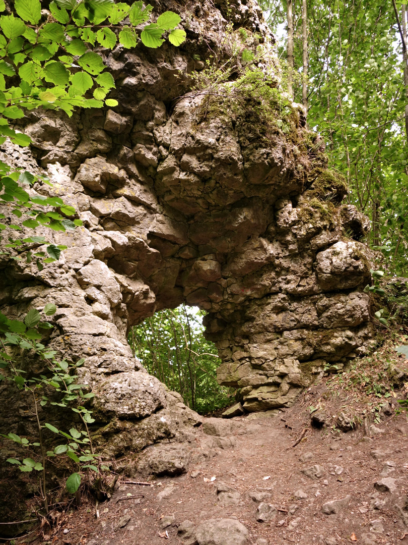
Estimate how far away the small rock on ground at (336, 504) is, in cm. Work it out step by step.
Opposite edges: (321, 510), (350, 501)
Physical size ≈ 25.9 cm
Size in pixels = √((350 - 321)² + (510 - 501)²) = 30 px
Focal length ≈ 310 px
Distance = focal length × physical size / size in pixels = 310 × 25.9 / 30 = 267.6 cm
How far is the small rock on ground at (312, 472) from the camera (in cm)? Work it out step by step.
Opposite edges: (305, 475), (323, 468)
Physical size ≈ 21.5 cm
Size in pixels = √((323 - 305)² + (475 - 468)²) = 19 px
Distance = focal length × physical size / size in pixels = 310 × 21.5 / 19 = 350.8 cm
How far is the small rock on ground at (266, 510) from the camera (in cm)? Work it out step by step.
Opposite edges: (256, 512), (276, 512)
Physical size ≈ 18.3 cm
Size in pixels = 276 - 256 = 20 px
Distance = focal length × physical size / size in pixels = 310 × 18.3 / 20 = 283.6 cm
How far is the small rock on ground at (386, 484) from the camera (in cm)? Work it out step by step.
Opposite edges: (373, 485), (396, 485)
Physical size ≈ 19.8 cm
Size in pixels = 396 - 373 = 23 px
Distance = focal length × physical size / size in pixels = 310 × 19.8 / 23 = 266.9 cm
